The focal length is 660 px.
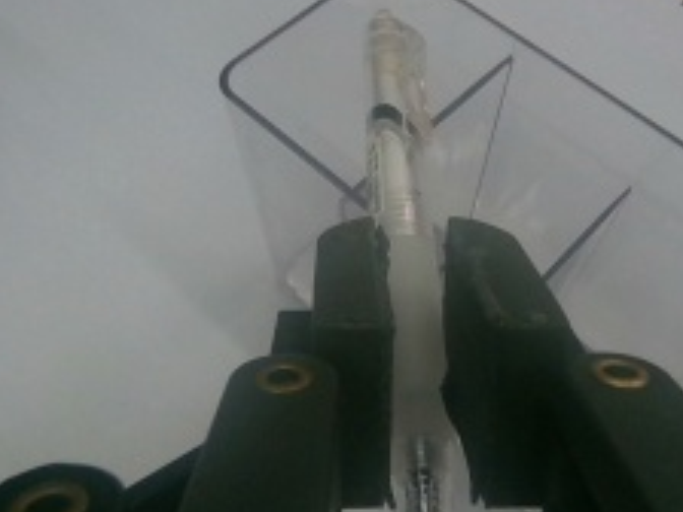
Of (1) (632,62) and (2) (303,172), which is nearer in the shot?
(2) (303,172)

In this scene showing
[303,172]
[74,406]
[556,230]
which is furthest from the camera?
[556,230]

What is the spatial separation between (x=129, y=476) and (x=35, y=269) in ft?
0.287

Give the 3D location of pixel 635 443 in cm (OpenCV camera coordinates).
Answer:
(2.9, 1.8, 6.3)

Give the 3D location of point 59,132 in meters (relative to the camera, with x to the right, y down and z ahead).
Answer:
(-0.116, -0.051, 0.277)

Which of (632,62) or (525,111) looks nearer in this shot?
(525,111)

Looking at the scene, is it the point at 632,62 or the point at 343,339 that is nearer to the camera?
the point at 343,339

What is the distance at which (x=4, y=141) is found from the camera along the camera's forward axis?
276mm

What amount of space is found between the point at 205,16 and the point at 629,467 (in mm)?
293

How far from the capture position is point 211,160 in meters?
0.269

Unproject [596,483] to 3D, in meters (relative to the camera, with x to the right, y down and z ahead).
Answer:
(0.026, 0.023, 0.064)

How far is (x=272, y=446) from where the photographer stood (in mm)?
65

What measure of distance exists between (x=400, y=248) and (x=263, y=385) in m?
0.037

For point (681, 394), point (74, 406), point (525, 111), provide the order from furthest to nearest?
point (74, 406) > point (525, 111) > point (681, 394)

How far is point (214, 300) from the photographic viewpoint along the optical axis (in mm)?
240

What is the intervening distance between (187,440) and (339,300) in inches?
5.80

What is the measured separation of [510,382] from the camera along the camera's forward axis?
0.079 metres

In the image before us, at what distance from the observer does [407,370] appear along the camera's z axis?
0.095 meters

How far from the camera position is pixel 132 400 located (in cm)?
22.2

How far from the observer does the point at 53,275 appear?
0.245 meters

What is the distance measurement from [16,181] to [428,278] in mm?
220

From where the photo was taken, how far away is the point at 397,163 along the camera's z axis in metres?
0.114

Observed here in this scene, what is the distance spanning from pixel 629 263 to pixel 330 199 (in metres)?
0.147
